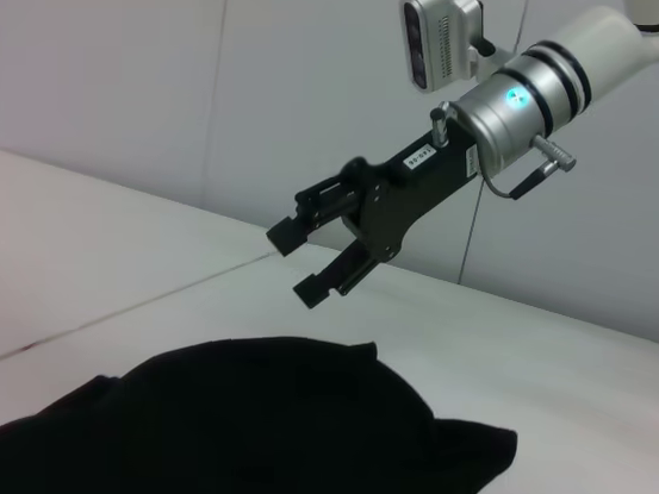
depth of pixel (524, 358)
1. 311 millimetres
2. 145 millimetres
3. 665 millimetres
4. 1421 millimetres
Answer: 3. 665 millimetres
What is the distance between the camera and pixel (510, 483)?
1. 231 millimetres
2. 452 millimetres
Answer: 2. 452 millimetres
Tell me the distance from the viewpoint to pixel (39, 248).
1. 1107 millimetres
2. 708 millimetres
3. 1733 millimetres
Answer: 2. 708 millimetres
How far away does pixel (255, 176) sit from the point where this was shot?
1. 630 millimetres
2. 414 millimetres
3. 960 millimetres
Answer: 3. 960 millimetres
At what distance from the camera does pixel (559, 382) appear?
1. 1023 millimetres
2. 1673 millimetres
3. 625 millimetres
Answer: 3. 625 millimetres
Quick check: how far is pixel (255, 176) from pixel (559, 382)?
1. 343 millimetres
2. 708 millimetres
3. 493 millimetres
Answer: 3. 493 millimetres
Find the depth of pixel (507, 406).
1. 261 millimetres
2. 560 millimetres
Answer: 2. 560 millimetres
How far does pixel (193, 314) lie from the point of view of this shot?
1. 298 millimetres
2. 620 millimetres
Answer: 2. 620 millimetres
